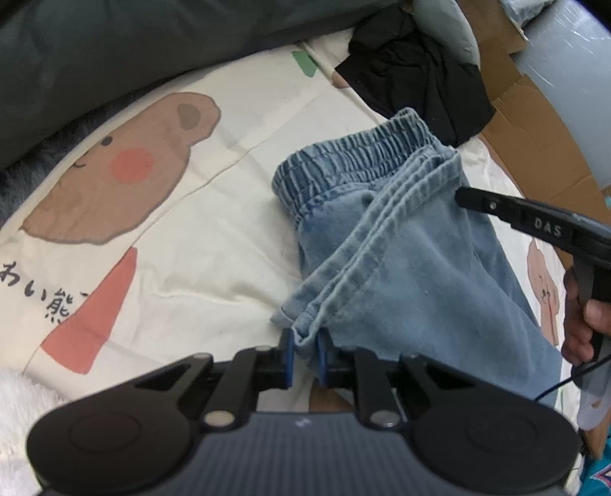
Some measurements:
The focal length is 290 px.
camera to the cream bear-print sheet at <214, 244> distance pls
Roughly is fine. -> 21 centimetres
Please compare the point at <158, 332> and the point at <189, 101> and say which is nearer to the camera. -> the point at <158, 332>
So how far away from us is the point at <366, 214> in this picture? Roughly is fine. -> 18 centimetres
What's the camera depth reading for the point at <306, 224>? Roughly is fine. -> 19 centimetres
